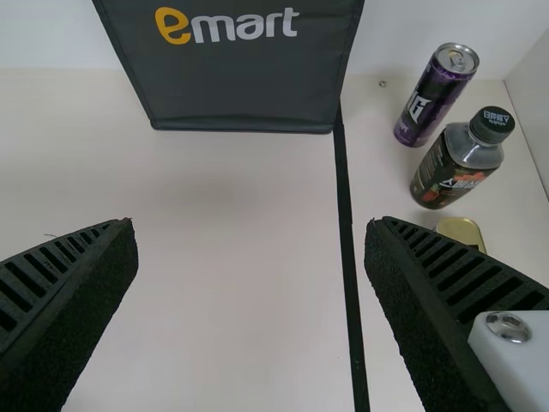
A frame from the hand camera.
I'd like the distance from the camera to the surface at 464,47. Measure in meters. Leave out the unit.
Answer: 0.423
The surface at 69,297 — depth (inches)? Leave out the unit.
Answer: 3.0
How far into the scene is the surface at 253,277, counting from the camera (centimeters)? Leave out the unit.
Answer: 44.1
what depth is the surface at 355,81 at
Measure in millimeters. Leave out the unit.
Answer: 600
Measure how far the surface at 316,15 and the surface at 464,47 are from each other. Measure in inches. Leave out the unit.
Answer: 8.1
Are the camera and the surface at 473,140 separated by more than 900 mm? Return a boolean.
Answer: False
